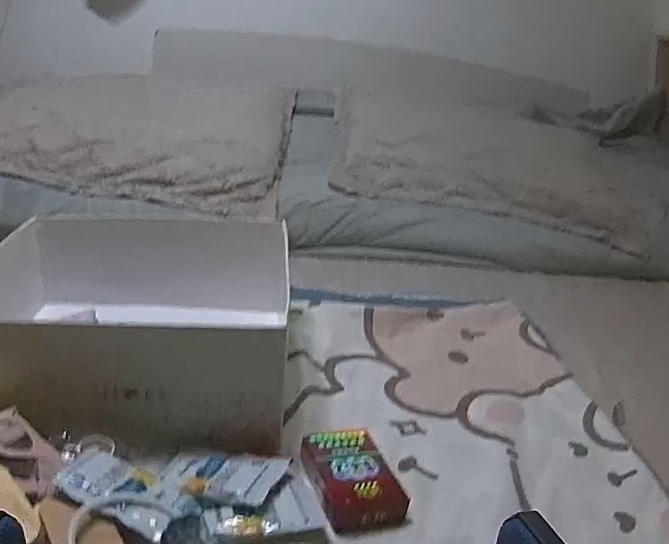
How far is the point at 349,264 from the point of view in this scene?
969 mm

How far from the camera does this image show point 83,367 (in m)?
0.390

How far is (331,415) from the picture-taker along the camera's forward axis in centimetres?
49.3

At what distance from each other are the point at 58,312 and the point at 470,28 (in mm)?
1203

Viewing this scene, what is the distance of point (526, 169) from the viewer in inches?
42.37

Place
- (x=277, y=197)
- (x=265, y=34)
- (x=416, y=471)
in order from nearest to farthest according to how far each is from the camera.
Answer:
(x=416, y=471), (x=277, y=197), (x=265, y=34)

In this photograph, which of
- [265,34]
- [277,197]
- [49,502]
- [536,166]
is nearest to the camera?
[49,502]

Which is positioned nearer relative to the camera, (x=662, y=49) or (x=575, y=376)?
(x=575, y=376)

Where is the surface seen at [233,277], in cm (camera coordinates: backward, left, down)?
(-65.1, 11.8, 0.6)

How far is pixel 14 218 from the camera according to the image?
85.4cm

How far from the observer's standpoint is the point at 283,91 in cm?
124.5

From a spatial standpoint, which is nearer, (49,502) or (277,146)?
(49,502)

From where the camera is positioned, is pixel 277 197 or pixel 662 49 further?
pixel 662 49

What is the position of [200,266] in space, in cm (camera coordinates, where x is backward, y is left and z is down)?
(-64.3, 15.7, -0.8)

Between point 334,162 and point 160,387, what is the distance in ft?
2.520

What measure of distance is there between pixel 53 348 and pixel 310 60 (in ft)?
3.592

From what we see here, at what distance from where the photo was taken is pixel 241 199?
0.966m

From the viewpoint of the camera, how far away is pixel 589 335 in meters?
0.752

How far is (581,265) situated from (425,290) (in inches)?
14.96

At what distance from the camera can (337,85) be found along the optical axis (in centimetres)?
132.3

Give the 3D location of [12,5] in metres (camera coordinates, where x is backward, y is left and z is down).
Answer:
(-1.141, 0.784, -0.723)

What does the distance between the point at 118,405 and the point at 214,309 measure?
265 millimetres

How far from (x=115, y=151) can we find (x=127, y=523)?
813 millimetres
